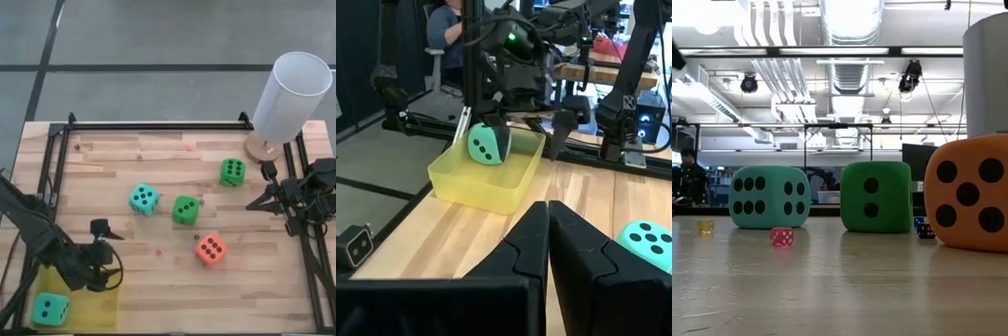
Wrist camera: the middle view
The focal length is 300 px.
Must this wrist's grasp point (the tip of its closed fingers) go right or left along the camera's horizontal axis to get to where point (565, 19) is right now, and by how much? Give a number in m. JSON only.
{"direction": "right", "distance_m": 0.083}

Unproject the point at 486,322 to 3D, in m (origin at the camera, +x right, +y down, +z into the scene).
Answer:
(-0.002, 0.017, 0.034)

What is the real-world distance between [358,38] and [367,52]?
0.17 meters

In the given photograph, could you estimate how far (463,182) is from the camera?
0.57m

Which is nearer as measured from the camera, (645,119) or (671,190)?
(671,190)

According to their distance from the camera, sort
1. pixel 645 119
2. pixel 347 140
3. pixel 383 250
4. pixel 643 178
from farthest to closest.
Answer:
pixel 347 140, pixel 645 119, pixel 643 178, pixel 383 250

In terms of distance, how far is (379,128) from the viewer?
3090mm

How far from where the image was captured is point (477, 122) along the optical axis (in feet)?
2.60

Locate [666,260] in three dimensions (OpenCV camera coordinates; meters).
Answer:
(0.223, 0.127, 0.397)

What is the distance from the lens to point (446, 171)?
66.7cm

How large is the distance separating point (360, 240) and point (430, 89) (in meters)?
3.62

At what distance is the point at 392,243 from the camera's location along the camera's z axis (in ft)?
1.71

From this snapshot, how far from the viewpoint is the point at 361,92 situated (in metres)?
3.03

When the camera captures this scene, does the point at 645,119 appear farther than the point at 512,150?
Yes

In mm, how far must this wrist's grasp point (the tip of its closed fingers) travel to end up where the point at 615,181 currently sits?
634

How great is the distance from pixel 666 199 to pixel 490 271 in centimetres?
67.7

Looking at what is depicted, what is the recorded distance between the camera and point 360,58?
2.91m

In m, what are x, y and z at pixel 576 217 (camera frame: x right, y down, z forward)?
(0.021, 0.014, 0.088)

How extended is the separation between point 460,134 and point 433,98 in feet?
10.53

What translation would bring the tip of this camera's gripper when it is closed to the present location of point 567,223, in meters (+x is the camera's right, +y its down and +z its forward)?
(0.000, -0.003, -0.024)

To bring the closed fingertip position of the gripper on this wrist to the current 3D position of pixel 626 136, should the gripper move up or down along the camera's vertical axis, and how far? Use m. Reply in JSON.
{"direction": "up", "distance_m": 0.092}

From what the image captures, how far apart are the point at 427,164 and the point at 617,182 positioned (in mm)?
2013

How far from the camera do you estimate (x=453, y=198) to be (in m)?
0.61

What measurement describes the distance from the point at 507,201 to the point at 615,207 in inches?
8.97

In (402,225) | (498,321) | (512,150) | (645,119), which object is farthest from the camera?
(645,119)

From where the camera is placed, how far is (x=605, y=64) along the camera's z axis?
1.60m

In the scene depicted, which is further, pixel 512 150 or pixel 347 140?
pixel 347 140
